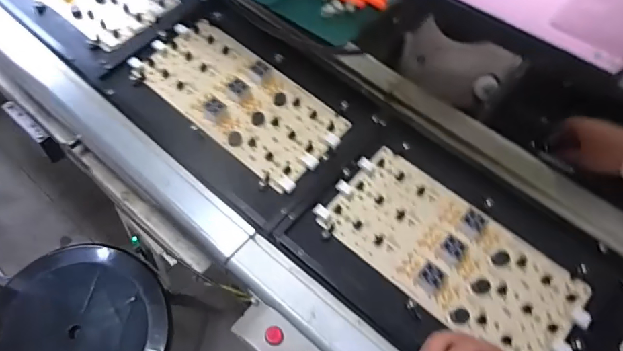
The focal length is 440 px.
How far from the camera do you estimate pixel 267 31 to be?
597 millimetres

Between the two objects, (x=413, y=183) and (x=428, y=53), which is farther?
(x=428, y=53)

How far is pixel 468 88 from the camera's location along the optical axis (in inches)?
24.89

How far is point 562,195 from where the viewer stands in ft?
1.727

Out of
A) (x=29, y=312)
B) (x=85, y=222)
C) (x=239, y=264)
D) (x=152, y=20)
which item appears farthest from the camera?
(x=85, y=222)

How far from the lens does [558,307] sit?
47.1cm

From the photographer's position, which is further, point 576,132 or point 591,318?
point 576,132

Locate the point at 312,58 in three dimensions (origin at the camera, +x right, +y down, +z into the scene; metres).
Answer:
(-0.001, -0.151, 0.590)

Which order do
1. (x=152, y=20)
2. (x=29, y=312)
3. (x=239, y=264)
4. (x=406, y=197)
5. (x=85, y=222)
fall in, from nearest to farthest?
(x=239, y=264)
(x=406, y=197)
(x=152, y=20)
(x=29, y=312)
(x=85, y=222)

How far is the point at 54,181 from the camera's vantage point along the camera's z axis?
1.187m

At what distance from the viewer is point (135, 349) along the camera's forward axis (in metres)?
0.674

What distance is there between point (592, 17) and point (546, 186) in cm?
25.2

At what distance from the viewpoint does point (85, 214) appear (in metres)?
1.213

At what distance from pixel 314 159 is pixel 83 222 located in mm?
980

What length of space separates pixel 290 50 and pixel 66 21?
0.314 m

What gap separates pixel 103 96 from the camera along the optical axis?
526 mm

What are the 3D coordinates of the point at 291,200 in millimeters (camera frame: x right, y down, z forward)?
(-24, 28, 491)

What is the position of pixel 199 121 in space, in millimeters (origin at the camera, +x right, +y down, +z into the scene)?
(-138, -66, 532)

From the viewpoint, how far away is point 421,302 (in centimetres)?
45.8

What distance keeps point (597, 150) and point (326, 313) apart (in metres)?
0.346

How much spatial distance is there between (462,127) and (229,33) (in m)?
0.321

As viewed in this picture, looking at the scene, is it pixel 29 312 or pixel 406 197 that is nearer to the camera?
pixel 406 197

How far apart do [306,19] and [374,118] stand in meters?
0.186
